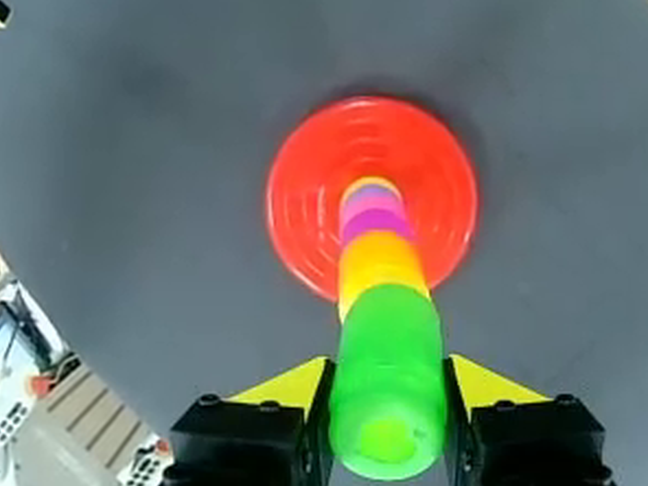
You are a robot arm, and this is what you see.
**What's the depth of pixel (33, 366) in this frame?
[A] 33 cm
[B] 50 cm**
B

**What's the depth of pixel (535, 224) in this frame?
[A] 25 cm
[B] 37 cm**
B

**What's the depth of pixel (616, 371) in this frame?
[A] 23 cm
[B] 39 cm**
B

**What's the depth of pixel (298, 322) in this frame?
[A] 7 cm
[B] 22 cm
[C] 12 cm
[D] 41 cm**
D

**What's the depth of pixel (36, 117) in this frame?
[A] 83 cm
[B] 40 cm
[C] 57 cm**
B

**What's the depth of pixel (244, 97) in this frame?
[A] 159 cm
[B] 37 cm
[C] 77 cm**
B

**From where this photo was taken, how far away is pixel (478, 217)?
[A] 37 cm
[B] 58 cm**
A

